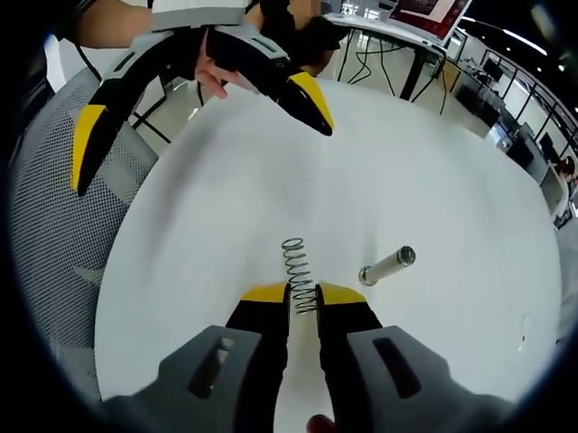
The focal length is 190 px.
Is the small steel spring at (x=298, y=268) nearer to the point the photo was taken from than the spot at pixel (x=305, y=344)?
A: No
B: Yes
A
Nearer to camera: the spot at pixel (x=198, y=296), or the spot at pixel (x=275, y=219)?
A: the spot at pixel (x=275, y=219)
B: the spot at pixel (x=198, y=296)
B
In this picture, how far from the camera is the spot at pixel (x=398, y=152)?
A: 0.106 metres
B: 0.234 metres
C: 0.022 metres
D: 0.048 metres
B
